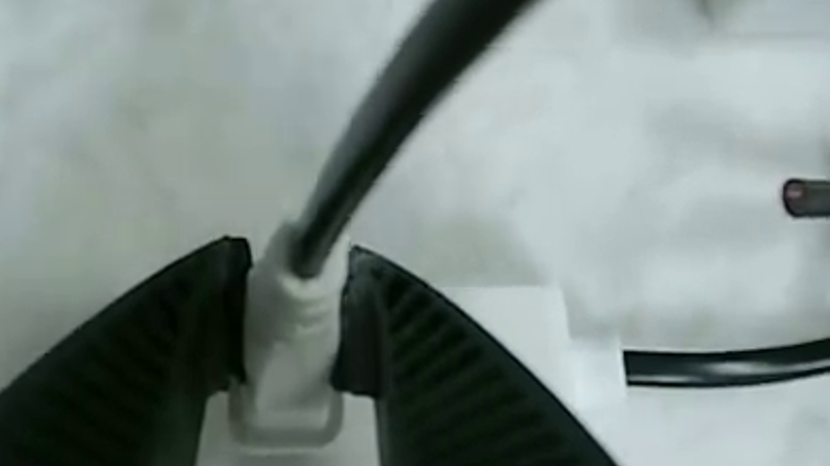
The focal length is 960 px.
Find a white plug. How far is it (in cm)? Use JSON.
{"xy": [277, 364], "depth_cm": 12.7}
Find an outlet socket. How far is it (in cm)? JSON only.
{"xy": [520, 320], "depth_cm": 14.8}
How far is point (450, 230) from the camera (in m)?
0.160
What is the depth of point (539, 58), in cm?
16.5
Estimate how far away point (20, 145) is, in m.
0.174
